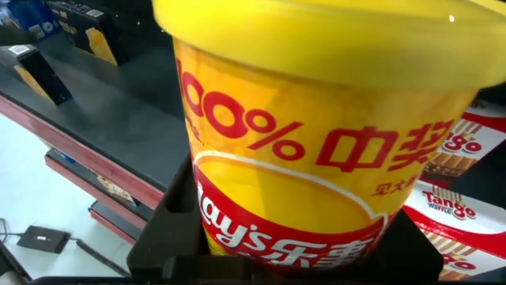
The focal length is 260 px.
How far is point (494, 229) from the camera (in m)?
0.20
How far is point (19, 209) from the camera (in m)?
1.45
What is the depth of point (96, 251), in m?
1.30
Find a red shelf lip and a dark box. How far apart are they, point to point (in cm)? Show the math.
Red shelf lip: at (90, 158), depth ≈ 45.9 cm
Dark box: at (87, 24), depth ≈ 53.1 cm
Offset across the image ≈ 28.0 cm
Depth offset = 53.1 - 45.9 = 7.2 cm
Distance = √(offset across the image² + depth offset²) = √(28.0² + 7.2²) = 28.9 cm
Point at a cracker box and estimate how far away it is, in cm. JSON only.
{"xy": [461, 222], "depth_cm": 20.7}
